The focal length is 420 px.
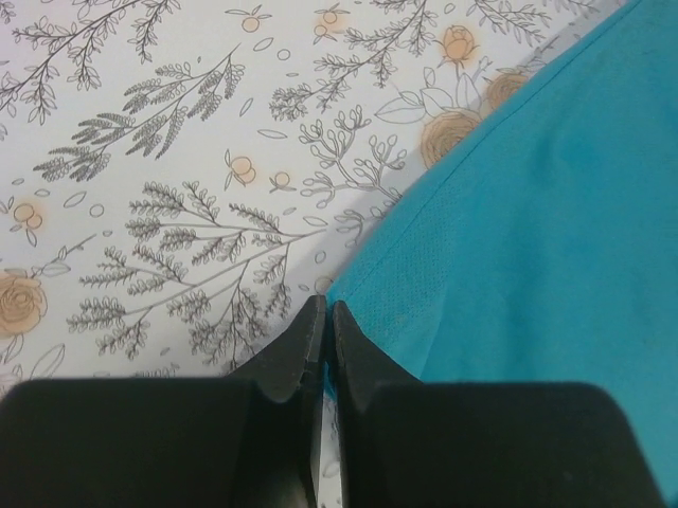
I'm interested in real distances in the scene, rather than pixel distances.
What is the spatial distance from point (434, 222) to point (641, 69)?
139 mm

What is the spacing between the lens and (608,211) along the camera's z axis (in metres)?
0.20

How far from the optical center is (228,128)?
0.653 feet

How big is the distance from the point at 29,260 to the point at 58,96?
7.8 cm

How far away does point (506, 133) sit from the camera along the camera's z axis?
0.19 meters

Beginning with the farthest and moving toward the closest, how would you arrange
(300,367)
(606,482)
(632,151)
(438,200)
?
1. (632,151)
2. (438,200)
3. (300,367)
4. (606,482)

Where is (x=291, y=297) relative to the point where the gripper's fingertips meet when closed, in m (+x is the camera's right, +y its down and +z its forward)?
(-0.017, 0.001, 0.044)

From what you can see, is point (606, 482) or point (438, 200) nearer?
point (606, 482)

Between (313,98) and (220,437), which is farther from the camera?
(313,98)

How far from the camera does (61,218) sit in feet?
0.62

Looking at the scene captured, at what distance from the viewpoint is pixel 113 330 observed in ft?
0.61

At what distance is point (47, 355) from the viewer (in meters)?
0.18

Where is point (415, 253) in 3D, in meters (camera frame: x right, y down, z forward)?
(0.036, -0.002, 0.177)

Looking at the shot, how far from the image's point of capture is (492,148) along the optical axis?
0.624ft

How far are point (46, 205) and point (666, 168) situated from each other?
11.62 inches

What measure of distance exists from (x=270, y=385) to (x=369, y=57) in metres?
0.19

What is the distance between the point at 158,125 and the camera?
196mm

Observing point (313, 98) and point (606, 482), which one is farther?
point (313, 98)

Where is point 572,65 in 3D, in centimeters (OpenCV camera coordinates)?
(11.9, -9.5, 20.3)

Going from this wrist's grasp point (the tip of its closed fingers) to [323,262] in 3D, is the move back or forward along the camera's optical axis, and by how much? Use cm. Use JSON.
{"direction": "forward", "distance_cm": 4.7}

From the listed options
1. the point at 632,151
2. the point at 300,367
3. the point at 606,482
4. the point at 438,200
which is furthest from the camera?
the point at 632,151

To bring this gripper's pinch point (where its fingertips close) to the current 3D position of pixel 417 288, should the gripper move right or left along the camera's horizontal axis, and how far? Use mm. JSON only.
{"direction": "right", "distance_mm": 39}

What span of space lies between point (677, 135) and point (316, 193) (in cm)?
18.1

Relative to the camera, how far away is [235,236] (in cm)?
19.4

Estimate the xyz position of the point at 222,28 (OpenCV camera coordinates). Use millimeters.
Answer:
(-53, -114, 204)

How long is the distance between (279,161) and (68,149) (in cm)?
9.8

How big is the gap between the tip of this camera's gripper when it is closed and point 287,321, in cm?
4.8
